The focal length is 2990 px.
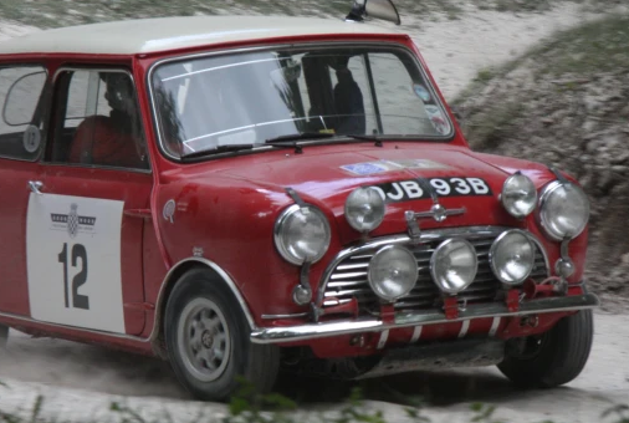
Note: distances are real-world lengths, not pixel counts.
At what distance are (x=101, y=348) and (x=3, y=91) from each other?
77.9 inches

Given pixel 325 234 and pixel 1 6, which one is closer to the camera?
pixel 325 234

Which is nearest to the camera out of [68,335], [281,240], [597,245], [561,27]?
[281,240]

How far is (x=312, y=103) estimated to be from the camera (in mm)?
14220

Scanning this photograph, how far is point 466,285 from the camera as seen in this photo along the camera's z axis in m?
12.5

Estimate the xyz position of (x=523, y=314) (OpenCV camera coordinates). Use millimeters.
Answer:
(896, 439, 12806)

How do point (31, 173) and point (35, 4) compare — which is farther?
point (35, 4)

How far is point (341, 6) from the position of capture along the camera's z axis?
41.7 meters

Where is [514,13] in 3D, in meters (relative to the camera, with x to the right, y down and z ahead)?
(2.70, -2.69, 40.58)

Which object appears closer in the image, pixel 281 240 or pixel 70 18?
pixel 281 240

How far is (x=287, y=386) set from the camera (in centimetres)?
1437

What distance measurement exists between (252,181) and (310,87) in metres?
1.72

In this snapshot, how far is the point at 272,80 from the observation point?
1413 cm

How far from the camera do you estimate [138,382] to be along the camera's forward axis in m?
14.9

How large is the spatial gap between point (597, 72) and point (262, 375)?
1269 centimetres

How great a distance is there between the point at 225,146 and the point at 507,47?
927 inches

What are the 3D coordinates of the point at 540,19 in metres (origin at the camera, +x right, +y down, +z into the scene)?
(2.99, -2.55, 39.73)

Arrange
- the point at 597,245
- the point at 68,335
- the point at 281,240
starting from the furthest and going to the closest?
the point at 597,245
the point at 68,335
the point at 281,240

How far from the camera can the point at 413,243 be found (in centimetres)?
1234

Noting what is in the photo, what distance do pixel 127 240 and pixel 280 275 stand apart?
1.78 m

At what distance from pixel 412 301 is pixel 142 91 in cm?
206

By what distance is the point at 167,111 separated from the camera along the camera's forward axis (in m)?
13.8

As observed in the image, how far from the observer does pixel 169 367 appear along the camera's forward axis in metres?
15.8
